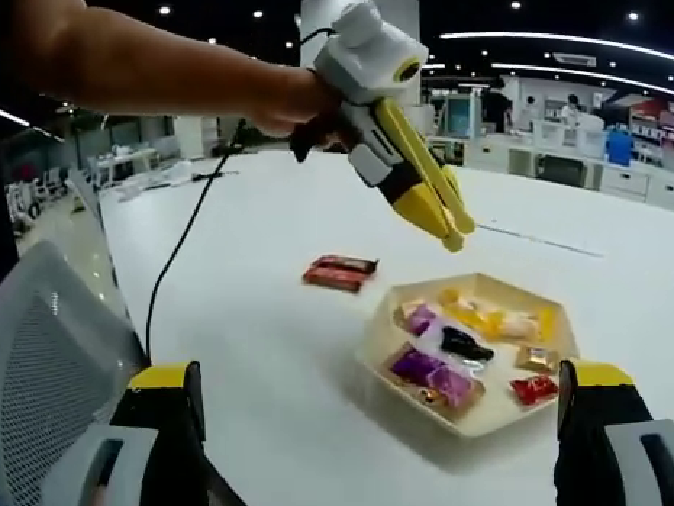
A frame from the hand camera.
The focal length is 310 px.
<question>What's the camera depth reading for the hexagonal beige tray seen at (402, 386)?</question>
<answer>22.4 centimeters</answer>
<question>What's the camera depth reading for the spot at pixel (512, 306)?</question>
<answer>30.2 centimeters</answer>
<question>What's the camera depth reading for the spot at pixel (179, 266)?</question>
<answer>48.7 centimeters</answer>
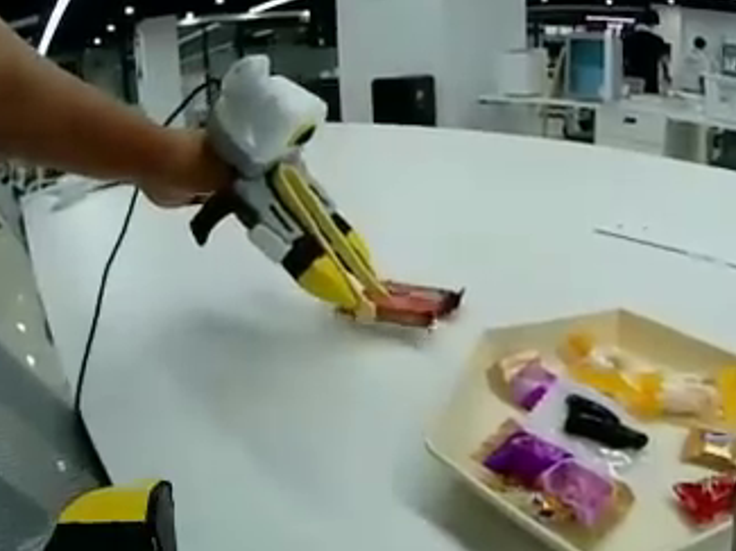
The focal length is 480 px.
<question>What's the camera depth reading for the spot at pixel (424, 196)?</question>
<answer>76.2 centimeters</answer>
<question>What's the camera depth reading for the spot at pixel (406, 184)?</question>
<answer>84.0 centimeters</answer>
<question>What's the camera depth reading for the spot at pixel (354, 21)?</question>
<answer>313.7 centimeters</answer>
